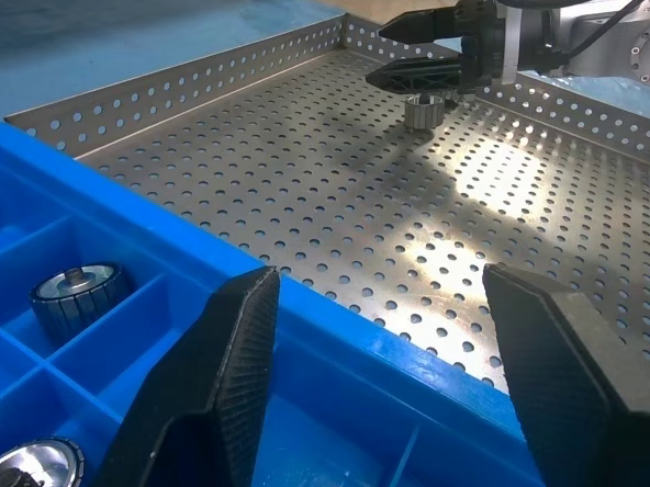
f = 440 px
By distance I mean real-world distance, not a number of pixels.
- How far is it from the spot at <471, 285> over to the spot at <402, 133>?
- The distance separating the spot at <471, 285> and the spot at <402, 133> is roughly 0.192 meters.
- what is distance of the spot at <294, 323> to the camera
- The depth at the spot at <294, 323> is 0.147 meters.
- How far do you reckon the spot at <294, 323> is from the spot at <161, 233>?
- The real-world distance between the spot at <294, 323> and the spot at <161, 233> is approximately 0.064 meters.
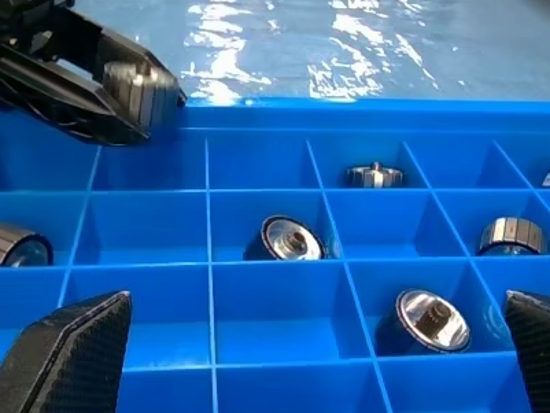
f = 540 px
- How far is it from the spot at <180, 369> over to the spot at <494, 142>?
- The distance separating the spot at <180, 369> and the spot at <494, 142> is roughly 0.221 meters.
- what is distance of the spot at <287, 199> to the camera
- The depth at the spot at <287, 199> is 0.251 meters.
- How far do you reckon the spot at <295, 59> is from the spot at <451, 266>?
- The real-world distance between the spot at <295, 59> and the spot at <451, 266> is approximately 0.317 meters.
